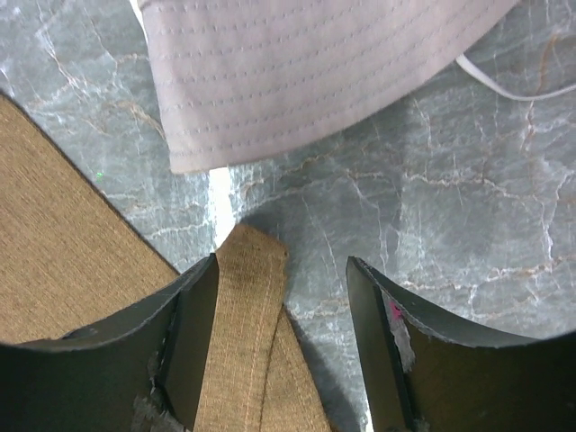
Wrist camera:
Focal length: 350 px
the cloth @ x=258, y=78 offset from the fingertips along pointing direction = 1.3 in.
